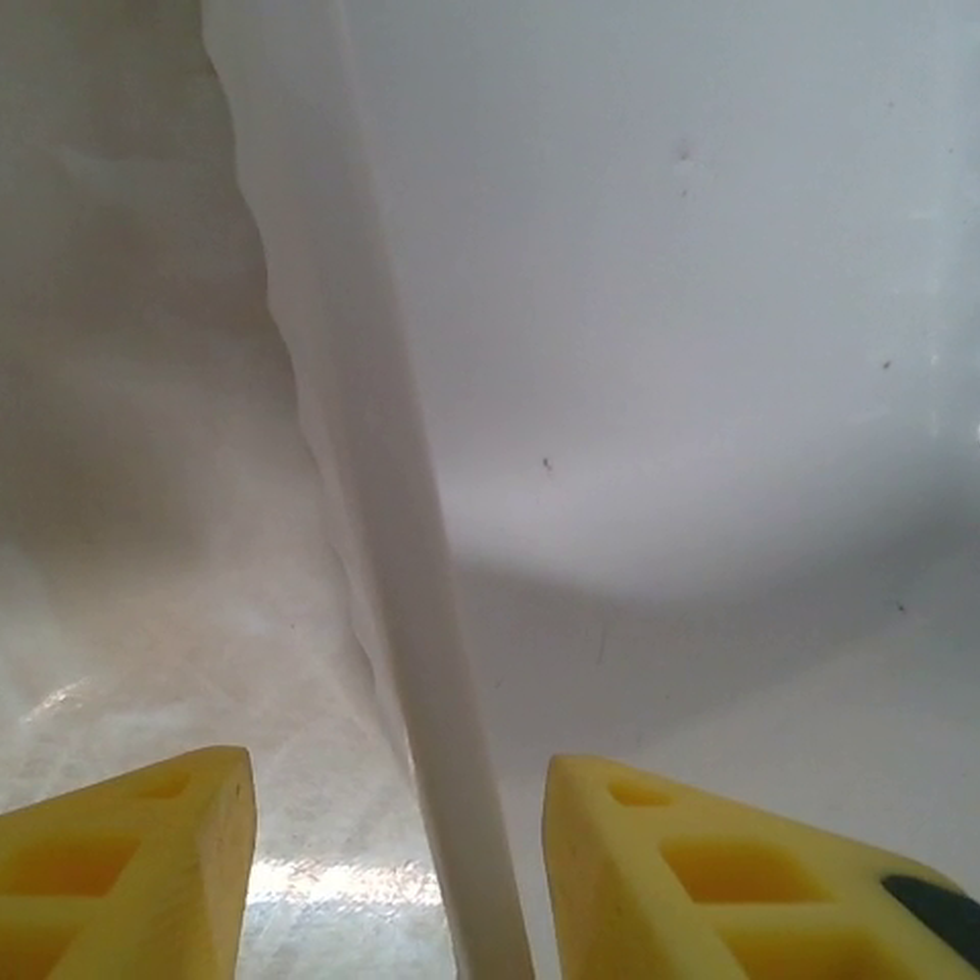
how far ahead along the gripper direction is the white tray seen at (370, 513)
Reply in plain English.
The forward offset of the white tray seen at (370, 513) from the gripper's fingertips along the tool axis is 1.7 in.
